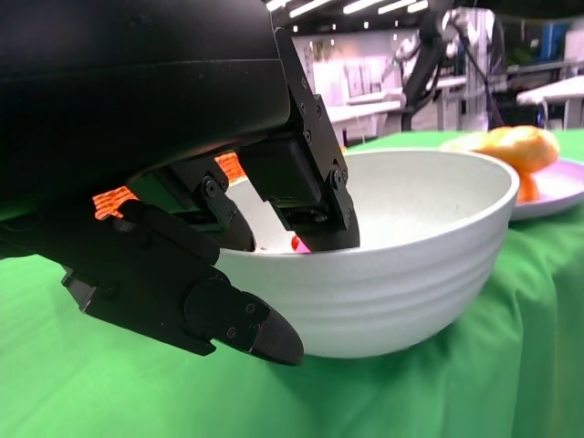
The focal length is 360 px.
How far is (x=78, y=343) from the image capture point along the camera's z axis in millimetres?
282

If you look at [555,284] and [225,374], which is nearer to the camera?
[225,374]

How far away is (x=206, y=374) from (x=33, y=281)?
31.8cm

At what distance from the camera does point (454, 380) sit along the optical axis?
18.8 centimetres

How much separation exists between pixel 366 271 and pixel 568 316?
0.198m

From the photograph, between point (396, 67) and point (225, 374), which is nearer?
point (225, 374)

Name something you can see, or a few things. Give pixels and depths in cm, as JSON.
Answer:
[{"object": "orange-brown bread", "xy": [520, 146], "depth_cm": 32.5}]

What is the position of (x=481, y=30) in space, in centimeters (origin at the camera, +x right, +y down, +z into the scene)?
(117.3, -121.0, 226.6)

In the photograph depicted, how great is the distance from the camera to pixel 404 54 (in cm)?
216.7

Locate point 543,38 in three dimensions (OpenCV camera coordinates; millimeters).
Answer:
(1960, -1445, 2828)

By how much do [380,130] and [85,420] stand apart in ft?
5.811

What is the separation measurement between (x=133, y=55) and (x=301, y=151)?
0.075 meters

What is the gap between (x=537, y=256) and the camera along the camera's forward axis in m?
0.280

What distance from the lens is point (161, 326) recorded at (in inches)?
3.93

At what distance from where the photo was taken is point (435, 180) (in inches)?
11.74

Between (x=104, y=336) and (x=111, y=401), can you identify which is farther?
(x=104, y=336)

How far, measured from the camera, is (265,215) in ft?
1.059

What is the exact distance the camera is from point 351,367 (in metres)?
0.208
